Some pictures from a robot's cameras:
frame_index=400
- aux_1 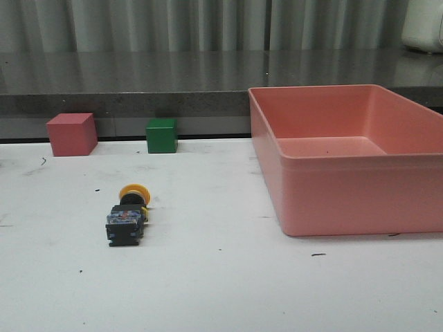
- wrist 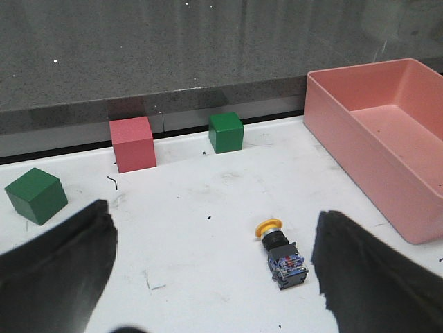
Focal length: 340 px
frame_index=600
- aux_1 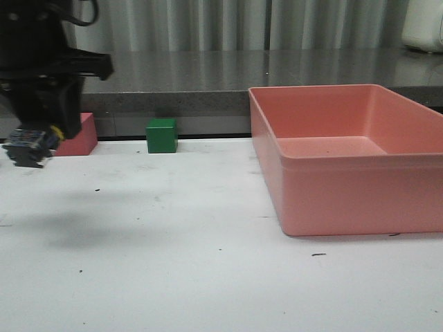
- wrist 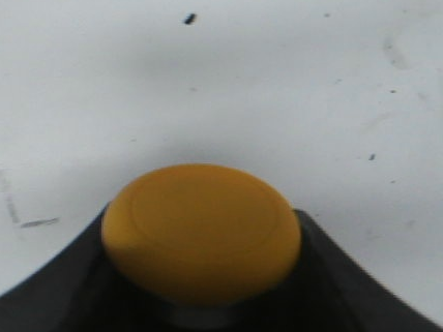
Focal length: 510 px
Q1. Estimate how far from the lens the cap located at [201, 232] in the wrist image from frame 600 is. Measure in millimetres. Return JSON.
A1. {"result_mm": 97}

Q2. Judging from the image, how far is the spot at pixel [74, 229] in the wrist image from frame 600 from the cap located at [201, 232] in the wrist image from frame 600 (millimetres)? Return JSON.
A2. {"result_mm": 153}

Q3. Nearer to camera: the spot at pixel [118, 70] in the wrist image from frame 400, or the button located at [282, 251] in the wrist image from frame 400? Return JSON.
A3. {"result": "button located at [282, 251] in the wrist image from frame 400"}

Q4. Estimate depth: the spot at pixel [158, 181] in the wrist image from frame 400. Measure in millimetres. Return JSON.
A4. {"result_mm": 527}

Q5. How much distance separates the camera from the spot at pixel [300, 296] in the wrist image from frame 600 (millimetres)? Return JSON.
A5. {"result_mm": 98}

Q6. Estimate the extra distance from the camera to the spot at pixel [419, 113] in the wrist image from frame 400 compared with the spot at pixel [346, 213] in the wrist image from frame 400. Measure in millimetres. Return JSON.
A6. {"result_mm": 174}

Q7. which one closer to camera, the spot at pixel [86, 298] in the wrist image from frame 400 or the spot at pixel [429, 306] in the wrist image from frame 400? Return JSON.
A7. {"result": "spot at pixel [429, 306] in the wrist image from frame 400"}

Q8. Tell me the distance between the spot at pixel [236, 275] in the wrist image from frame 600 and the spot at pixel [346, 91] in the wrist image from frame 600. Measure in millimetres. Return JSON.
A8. {"result_mm": 161}

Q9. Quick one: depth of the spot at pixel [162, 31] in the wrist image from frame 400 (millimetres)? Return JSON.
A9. {"result_mm": 738}

